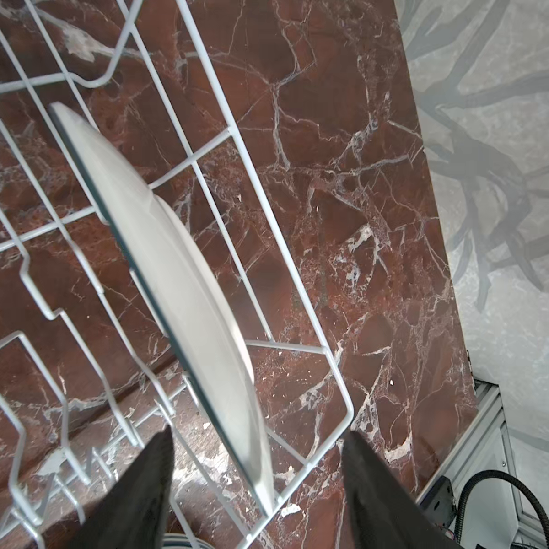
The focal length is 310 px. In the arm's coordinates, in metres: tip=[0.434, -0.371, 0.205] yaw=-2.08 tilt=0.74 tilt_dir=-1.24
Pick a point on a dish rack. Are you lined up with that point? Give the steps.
Dish rack: at (19, 517)
Spot straight below the gripper: (253, 449)
Offset right in the picture ≈ -0.074 m
Offset up in the picture ≈ -0.100 m
Picture right, in the arm's axes = (cos(yaw), sin(yaw)) = (cos(-2.08), sin(-2.08)) = (-0.487, -0.873)
Picture up, in the arm's axes = (-sin(yaw), cos(yaw)) = (0.873, -0.487)
Move = offset right × picture right + offset up × picture up = -0.074 × (-0.487, -0.873) + (-0.100) × (0.873, -0.487) = (-0.051, 0.113) m
New position = tip + move = (0.434, -0.371) + (-0.051, 0.113) = (0.383, -0.258) m
Length of the move = √((-0.051)² + 0.113²) = 0.124 m
Lined up (within 0.02 m)? 0.124 ≥ 0.02, so no
